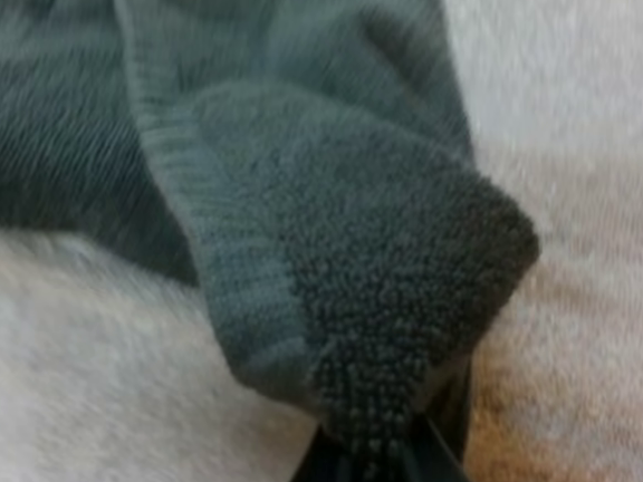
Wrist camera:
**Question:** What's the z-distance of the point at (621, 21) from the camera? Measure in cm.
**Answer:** In camera coordinates, the point at (621, 21) has a depth of 28 centimetres.

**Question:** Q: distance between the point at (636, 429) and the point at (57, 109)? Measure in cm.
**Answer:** As the crow flies, the point at (636, 429) to the point at (57, 109) is 25 centimetres.

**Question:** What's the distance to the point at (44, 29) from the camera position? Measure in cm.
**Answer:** The point at (44, 29) lies at roughly 25 centimetres from the camera.

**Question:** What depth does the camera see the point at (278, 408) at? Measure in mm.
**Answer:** The distance between the lens and the point at (278, 408) is 271 millimetres.

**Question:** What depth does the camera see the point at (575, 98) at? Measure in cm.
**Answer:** Measured from the camera, the point at (575, 98) is 28 centimetres away.

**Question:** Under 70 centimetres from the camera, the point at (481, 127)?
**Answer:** yes

